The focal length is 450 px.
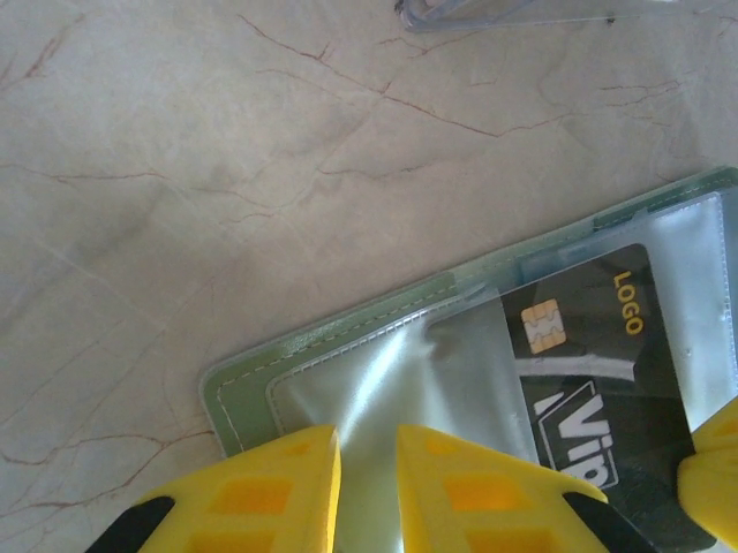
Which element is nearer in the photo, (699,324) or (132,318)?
(132,318)

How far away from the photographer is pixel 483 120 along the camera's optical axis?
0.344 ft

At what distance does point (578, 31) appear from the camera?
0.371 ft

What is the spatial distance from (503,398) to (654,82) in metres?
0.10

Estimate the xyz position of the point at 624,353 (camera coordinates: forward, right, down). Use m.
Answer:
(0.110, 0.064, 0.018)

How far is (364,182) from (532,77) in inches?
2.03

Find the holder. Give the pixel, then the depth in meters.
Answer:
(379,368), 0.100 meters

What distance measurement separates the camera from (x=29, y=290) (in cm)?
7.4

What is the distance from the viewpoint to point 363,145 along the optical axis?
0.309 feet

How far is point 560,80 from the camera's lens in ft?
0.37

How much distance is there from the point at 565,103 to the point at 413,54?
0.04 metres

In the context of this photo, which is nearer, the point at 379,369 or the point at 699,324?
the point at 379,369

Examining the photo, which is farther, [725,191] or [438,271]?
[725,191]

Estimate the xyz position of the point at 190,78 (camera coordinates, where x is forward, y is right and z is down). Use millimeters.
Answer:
(81, -31, -36)

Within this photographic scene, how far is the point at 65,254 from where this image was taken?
0.08 m

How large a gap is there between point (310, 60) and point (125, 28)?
0.107 ft

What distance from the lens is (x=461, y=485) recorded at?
7.0cm

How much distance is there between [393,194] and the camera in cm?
9.8
